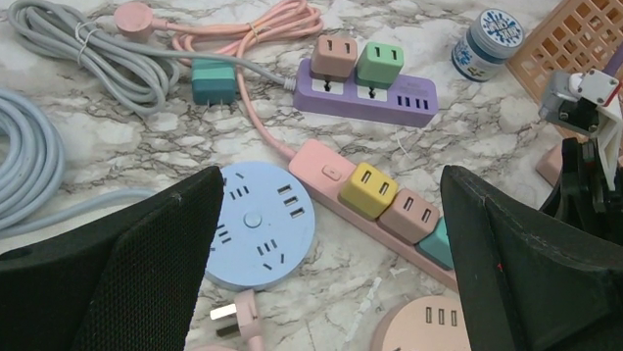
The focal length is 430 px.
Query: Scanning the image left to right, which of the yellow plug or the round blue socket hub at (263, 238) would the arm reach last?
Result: the yellow plug
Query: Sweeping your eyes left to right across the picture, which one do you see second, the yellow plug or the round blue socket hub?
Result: the yellow plug
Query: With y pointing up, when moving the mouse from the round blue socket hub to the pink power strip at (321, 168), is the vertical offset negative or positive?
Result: positive
